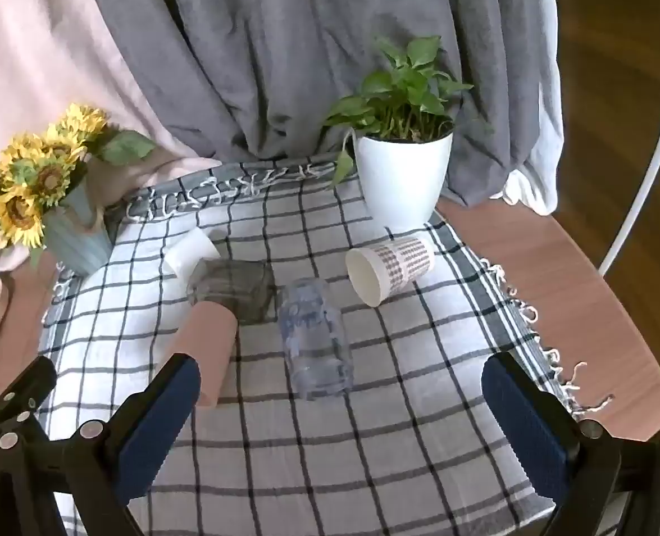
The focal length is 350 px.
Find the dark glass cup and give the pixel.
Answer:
(233,287)

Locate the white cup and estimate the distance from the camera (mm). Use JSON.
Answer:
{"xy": [190, 253], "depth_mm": 442}

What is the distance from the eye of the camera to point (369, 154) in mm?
426

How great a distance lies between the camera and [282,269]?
483 millimetres

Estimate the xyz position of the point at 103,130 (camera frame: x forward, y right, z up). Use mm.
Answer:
(448, -377, 223)

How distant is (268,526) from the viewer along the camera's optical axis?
25.8cm

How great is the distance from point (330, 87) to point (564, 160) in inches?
15.86

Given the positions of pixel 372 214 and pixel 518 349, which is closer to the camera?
pixel 518 349

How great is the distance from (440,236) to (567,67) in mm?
344

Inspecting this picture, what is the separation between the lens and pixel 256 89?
1.640 feet

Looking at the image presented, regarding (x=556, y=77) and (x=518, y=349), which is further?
(x=556, y=77)

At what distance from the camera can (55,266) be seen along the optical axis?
55.1cm

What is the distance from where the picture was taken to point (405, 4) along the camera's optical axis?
0.37 metres

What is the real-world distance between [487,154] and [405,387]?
37.4 cm

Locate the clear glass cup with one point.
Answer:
(314,340)

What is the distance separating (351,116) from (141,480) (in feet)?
1.36

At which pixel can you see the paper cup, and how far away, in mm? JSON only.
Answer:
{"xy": [390, 267], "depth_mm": 389}

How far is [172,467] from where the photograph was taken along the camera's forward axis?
30.0 centimetres

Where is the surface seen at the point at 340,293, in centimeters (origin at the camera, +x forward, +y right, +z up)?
(44.4, 1.4, -3.3)

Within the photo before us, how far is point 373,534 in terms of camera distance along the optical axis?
246 mm

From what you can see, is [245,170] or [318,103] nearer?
[318,103]

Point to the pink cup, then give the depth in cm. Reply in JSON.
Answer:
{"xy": [207, 349], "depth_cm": 33.9}
